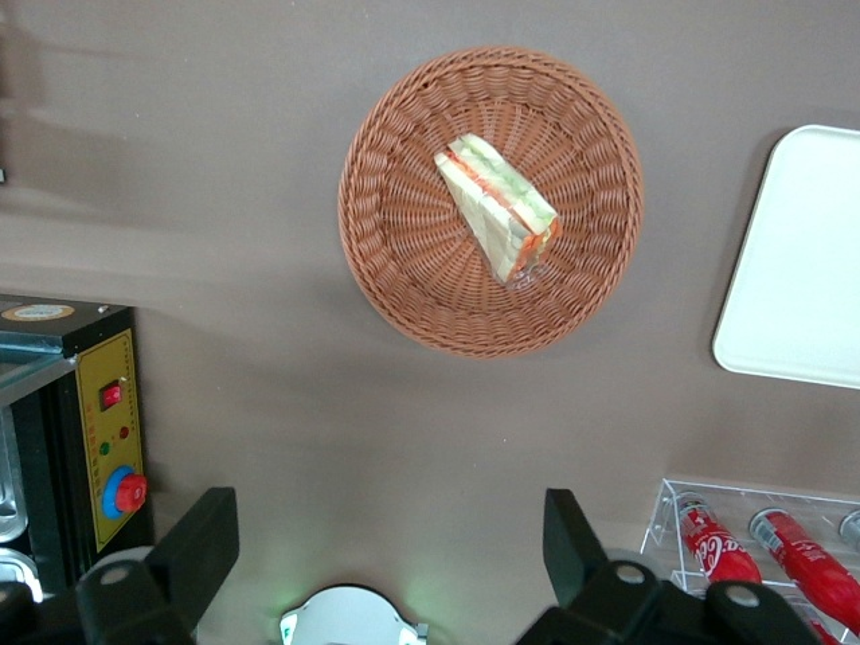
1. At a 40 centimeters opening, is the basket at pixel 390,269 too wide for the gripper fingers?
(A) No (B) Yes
(A)
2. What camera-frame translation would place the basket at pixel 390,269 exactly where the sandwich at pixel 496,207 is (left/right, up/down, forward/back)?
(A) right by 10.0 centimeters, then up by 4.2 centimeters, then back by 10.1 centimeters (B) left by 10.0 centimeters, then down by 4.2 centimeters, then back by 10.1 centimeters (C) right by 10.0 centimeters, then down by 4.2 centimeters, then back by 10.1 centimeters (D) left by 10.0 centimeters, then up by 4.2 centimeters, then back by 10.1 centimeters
(A)
